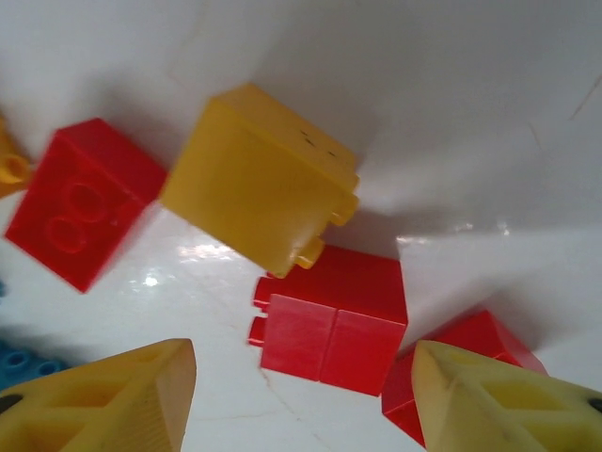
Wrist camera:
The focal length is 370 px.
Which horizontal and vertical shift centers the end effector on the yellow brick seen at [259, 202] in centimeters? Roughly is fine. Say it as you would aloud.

left one centimetre / up four centimetres

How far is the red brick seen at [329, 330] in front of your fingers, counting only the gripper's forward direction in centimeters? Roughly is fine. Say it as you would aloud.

one centimetre

